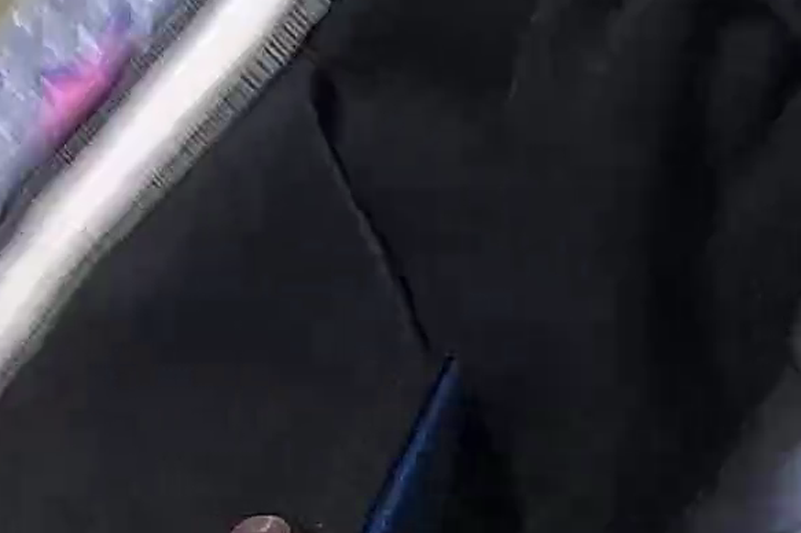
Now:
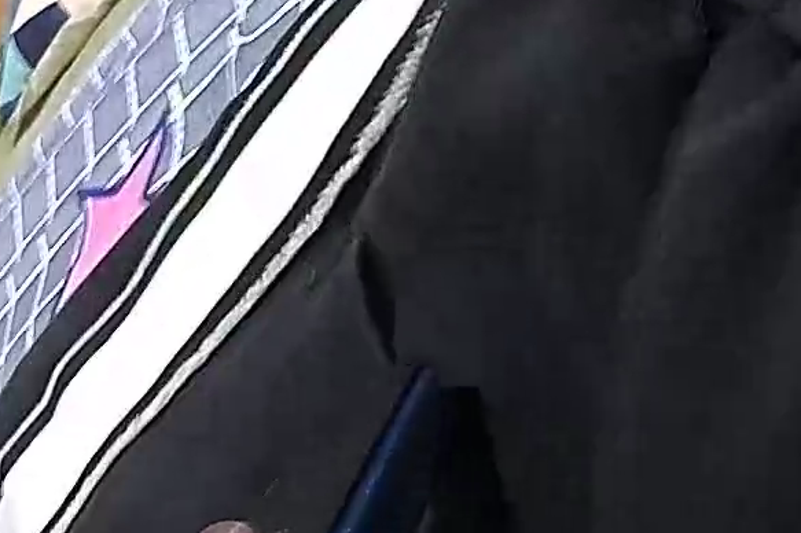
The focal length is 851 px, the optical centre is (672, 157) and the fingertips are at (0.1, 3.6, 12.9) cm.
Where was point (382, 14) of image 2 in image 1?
out of view
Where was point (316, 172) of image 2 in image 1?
[286, 16]
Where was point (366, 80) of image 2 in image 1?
out of view
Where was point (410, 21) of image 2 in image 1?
out of view
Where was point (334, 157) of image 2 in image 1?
[302, 4]
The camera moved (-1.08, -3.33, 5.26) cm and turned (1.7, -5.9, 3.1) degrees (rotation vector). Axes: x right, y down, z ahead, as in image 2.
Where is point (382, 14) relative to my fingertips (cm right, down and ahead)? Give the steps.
Match in image 1: out of view, so can't triangulate
Depth ≈ 15.8 cm
Right of the camera ≈ -5.7 cm
Down from the camera ≈ -2.8 cm
Offset = (right, down, depth) − fingertips = (-5.7, -2.8, 15.8) − (0.1, 3.6, 12.9) = (-5.8, -6.4, 2.9) cm
If I closed now, would that point be between the fingertips? no
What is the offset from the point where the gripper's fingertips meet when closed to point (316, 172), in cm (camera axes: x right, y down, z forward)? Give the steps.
Match in image 1: (286, 16)
Lens distortion: too large to triangulate
Depth ≈ 16.0 cm
Right of the camera ≈ -7.1 cm
Down from the camera ≈ 0.3 cm
Offset = (right, down, depth) − fingertips = (-7.1, 0.3, 16.0) − (0.1, 3.6, 12.9) = (-7.2, -3.3, 3.1) cm
If I closed now, would that point be between the fingertips? no
